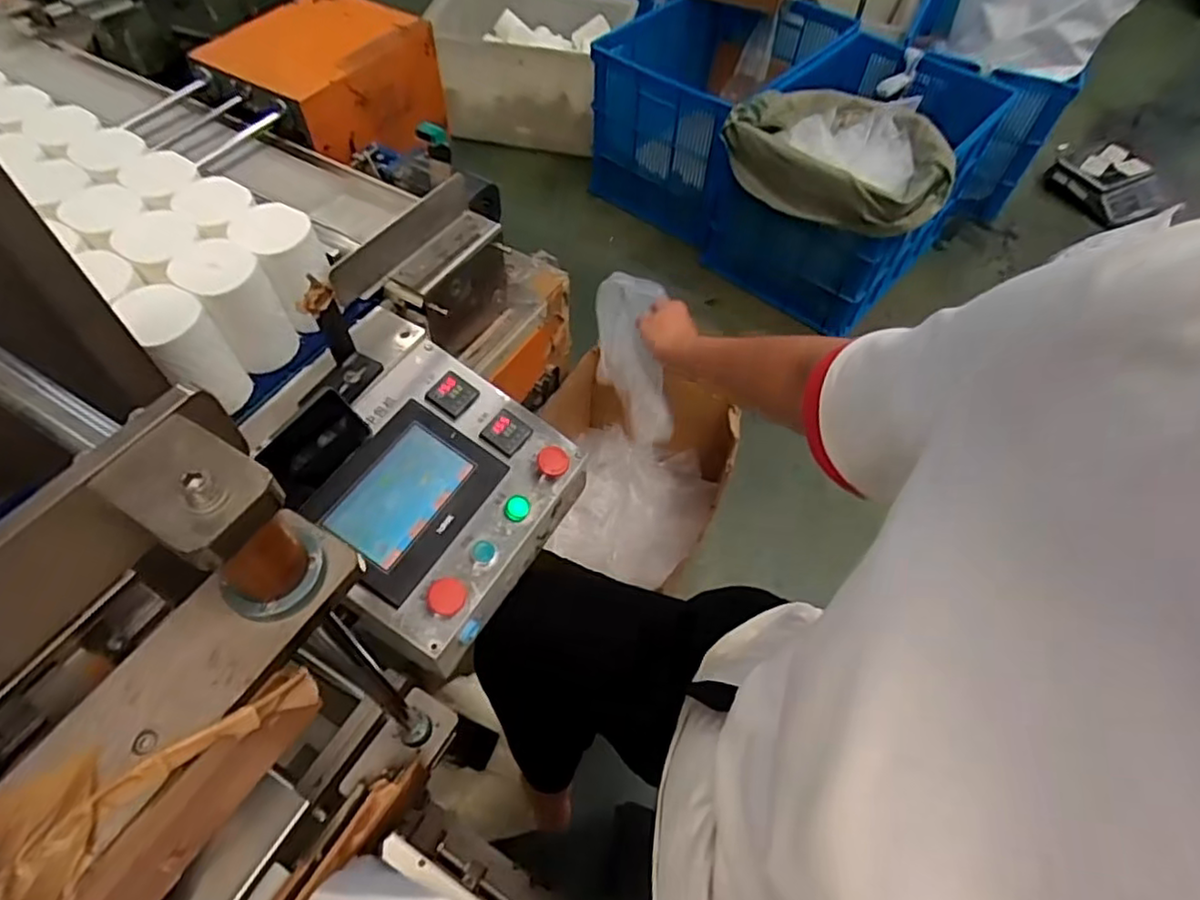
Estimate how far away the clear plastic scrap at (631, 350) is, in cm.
98.1
